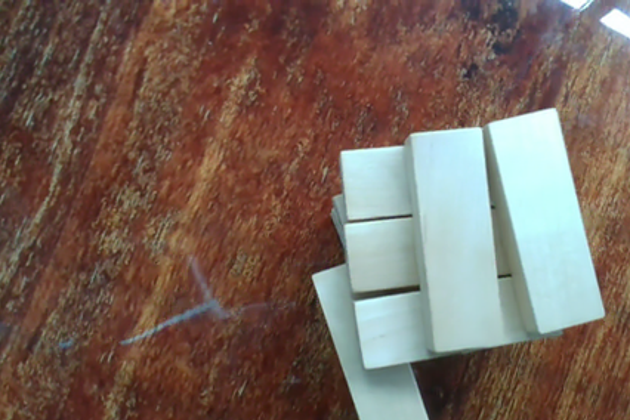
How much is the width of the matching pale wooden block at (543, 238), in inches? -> 1.1 inches
